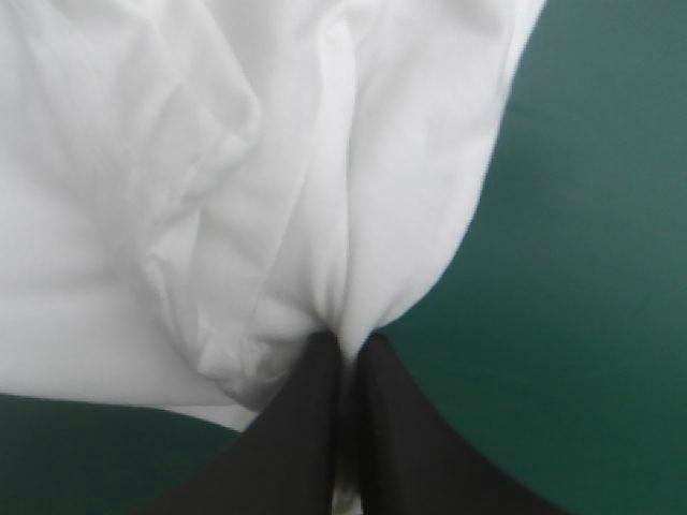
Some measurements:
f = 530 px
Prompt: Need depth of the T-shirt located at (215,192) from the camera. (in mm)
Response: 123

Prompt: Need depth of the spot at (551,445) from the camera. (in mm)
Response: 176

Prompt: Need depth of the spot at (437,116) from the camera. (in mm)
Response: 118

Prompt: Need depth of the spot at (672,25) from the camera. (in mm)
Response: 121

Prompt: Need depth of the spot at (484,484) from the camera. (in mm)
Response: 66

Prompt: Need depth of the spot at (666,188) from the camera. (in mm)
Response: 138

